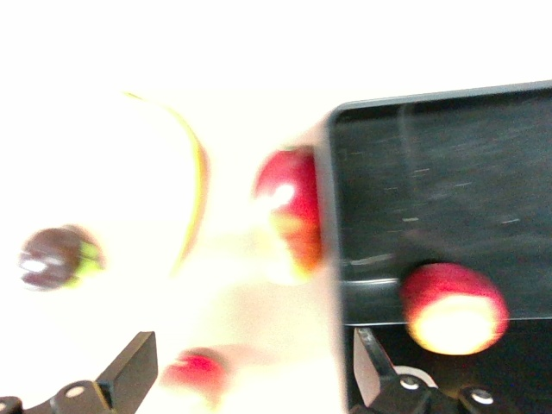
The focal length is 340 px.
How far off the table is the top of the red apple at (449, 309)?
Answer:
about 2.8 inches
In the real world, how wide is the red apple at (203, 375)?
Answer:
about 1.7 inches
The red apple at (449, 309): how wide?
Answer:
about 2.9 inches
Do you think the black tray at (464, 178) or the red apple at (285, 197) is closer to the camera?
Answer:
the red apple
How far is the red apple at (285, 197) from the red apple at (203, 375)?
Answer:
about 8.9 inches
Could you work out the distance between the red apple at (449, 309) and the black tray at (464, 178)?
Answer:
about 4.4 inches
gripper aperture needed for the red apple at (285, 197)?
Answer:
about 1.7 inches
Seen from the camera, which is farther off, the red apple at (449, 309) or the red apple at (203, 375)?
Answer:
the red apple at (203, 375)
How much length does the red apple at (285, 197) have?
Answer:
about 4.4 inches
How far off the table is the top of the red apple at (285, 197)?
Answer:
about 2.3 inches
